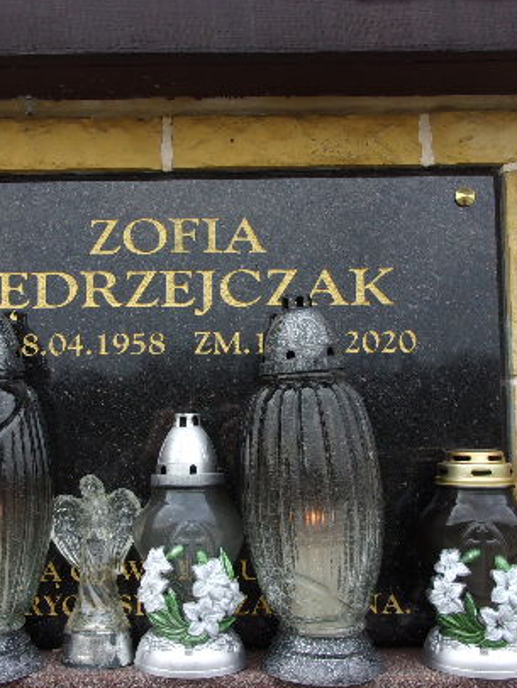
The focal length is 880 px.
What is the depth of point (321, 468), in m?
0.735
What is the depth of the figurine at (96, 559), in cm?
83.8
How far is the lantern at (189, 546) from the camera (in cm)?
81.2
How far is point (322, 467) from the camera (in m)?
0.735
